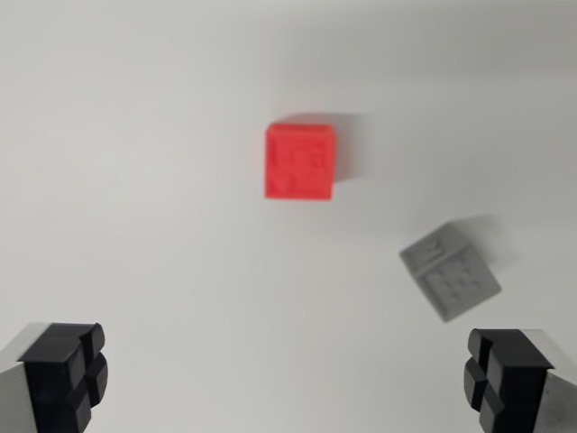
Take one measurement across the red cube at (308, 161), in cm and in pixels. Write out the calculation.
Real size ≈ 5.2 cm
Opposite edges: (266, 161), (333, 162)
Size in pixels = √((333 - 266)² + (162 - 161)²) = 67 px
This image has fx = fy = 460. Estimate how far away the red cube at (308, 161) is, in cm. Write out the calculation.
Depth = focal length × real size / size in pixels = 460 × 5.2 / 67 = 35.7 cm
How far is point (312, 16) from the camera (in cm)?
37.4
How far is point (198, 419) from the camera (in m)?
0.486
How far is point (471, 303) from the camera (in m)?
0.388
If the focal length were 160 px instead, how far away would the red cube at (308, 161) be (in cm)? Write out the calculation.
Depth = focal length × real size / size in pixels = 160 × 5.2 / 67 = 12.4 cm
